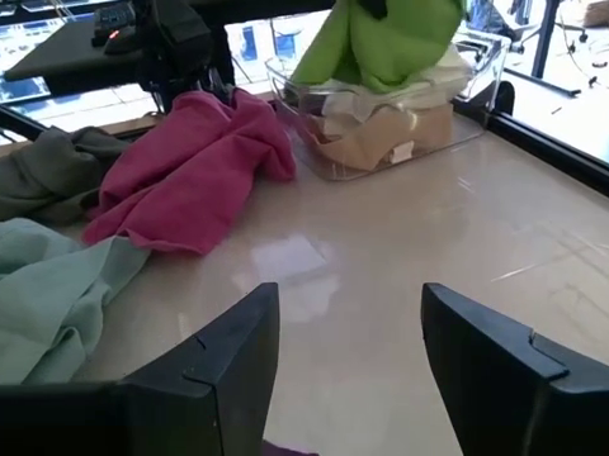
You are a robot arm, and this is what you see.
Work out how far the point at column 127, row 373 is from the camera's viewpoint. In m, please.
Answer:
0.277
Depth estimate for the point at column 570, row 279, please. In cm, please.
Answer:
30.0
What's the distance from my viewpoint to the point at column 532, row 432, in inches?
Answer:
2.3
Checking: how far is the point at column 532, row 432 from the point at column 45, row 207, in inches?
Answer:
18.4
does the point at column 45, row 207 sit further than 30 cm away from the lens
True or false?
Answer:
true
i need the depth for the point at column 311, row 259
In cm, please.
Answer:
35.1
